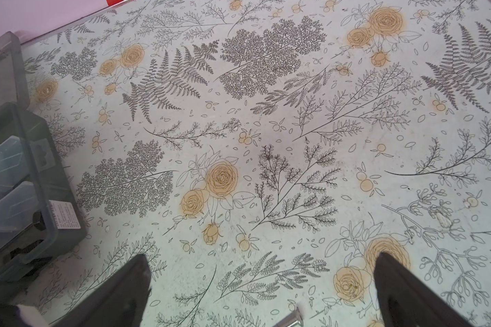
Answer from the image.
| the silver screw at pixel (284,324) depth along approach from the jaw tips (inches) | 2.2 |
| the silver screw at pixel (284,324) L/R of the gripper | right |
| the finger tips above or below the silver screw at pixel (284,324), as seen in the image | above |
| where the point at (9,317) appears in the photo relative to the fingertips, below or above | below |
